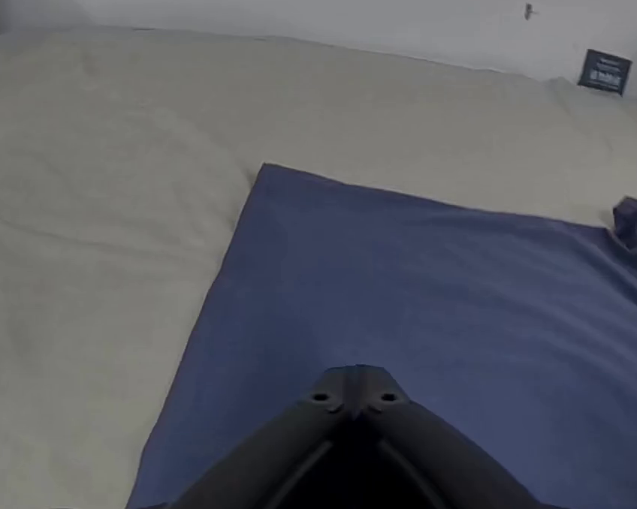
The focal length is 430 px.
Distance of pixel (635, 365) from the lens, in cm?
Answer:
31.3
Looking at this photo, what's the depth of pixel (29, 257), in cm?
Answer:
33.5
Quick one: pixel (185, 446) or pixel (394, 362), which is farther out from the camera?
Answer:
pixel (394, 362)
In three-dimensional space, how far apart are pixel (635, 365) and pixel (185, 446), in cm?
Answer:
37.0
Say the depth of pixel (635, 88). [cm]
Answer:
102.5
